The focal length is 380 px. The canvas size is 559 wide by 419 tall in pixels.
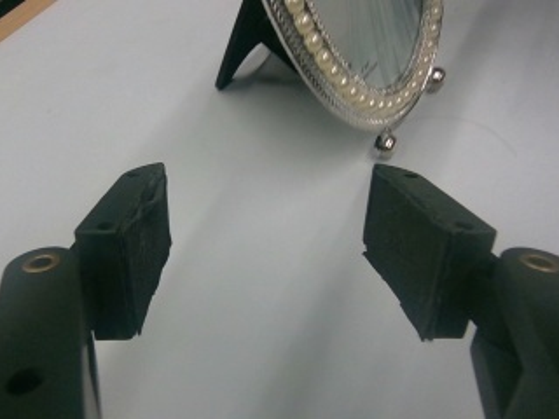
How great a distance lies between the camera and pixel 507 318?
6.7 cm

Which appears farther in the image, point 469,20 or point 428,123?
point 469,20

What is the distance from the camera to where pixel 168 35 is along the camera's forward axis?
29.0 centimetres

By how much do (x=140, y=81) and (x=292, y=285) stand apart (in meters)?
0.188

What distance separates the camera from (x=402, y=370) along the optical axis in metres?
0.139

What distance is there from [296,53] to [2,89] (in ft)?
0.864

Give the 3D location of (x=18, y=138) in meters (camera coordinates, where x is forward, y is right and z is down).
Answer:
(0.238, -0.175, -0.048)

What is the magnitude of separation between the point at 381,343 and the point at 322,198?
71 mm

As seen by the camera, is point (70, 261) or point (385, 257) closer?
point (70, 261)

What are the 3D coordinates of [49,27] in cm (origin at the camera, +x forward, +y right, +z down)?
(32.5, -20.9, -16.6)

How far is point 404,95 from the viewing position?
18.4 centimetres

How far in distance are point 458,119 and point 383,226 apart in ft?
0.441

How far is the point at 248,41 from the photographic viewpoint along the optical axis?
225 millimetres

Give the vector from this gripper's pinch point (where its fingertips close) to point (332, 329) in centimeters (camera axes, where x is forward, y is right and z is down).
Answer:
(4.2, 2.6, 5.1)

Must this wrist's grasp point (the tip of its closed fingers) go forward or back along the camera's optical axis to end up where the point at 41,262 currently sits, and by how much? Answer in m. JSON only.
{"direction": "back", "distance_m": 0.038}

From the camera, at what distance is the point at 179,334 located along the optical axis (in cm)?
15.4

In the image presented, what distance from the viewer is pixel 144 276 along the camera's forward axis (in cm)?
8.4

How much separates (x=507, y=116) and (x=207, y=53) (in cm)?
19.2

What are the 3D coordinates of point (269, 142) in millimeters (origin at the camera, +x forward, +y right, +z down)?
(211, -6, -37)

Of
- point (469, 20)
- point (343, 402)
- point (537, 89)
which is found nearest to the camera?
point (343, 402)

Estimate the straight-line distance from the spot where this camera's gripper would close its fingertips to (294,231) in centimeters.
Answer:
7.2

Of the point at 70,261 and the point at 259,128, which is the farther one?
the point at 259,128

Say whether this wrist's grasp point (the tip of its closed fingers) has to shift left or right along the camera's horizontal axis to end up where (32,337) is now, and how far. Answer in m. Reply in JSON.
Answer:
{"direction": "left", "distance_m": 0.031}

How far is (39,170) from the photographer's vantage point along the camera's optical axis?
0.219 m

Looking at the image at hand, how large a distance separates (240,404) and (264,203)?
0.296 feet

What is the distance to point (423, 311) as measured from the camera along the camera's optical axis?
0.281 feet

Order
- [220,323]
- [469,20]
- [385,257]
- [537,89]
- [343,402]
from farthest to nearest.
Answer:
[469,20], [537,89], [220,323], [343,402], [385,257]
